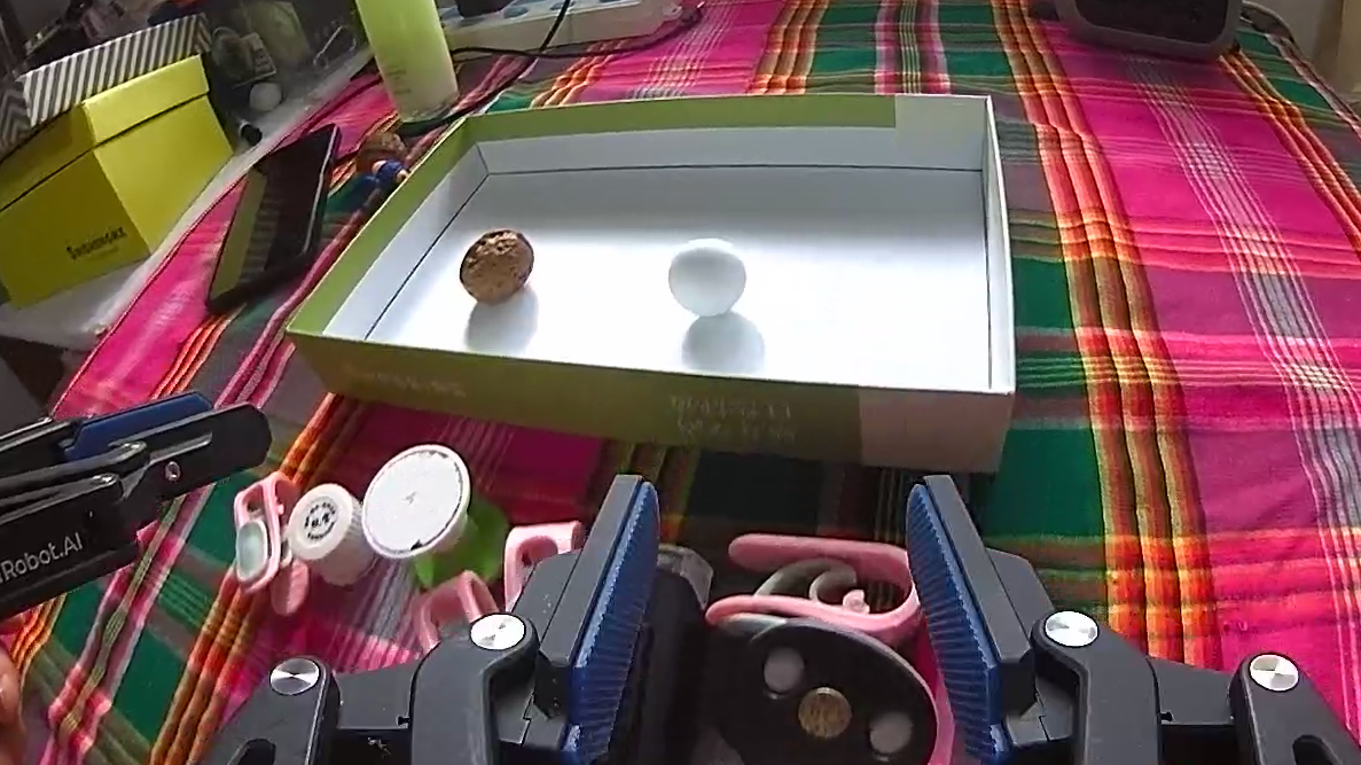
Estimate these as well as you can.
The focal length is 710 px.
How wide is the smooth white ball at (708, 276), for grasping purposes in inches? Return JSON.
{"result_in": 1.0}

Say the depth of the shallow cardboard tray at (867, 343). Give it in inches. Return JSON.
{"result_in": 8.7}

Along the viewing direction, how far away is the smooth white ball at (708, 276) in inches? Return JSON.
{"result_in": 8.9}

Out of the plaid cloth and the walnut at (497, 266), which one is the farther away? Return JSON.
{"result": "walnut"}

